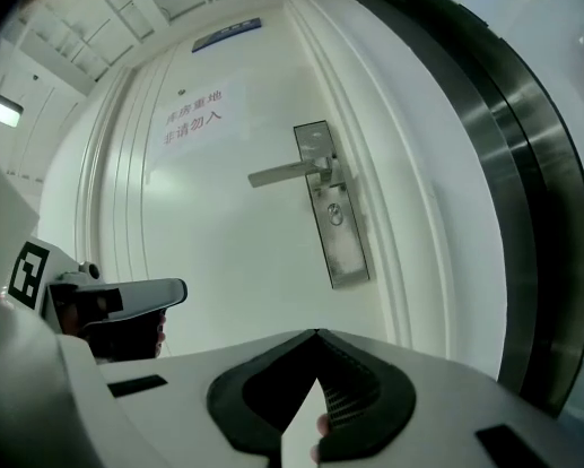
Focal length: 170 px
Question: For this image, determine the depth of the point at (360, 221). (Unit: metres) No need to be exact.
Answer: It's roughly 0.29 metres from the lens.

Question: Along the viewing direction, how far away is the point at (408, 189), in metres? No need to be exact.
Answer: About 0.23 metres.

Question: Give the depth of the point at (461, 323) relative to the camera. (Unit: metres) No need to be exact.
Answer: It's about 0.19 metres away.

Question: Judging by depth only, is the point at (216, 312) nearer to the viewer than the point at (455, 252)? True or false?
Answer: false

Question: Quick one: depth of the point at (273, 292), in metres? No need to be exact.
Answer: I'd estimate 0.31 metres.

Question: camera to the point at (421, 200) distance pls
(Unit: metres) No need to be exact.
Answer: I'd estimate 0.22 metres.

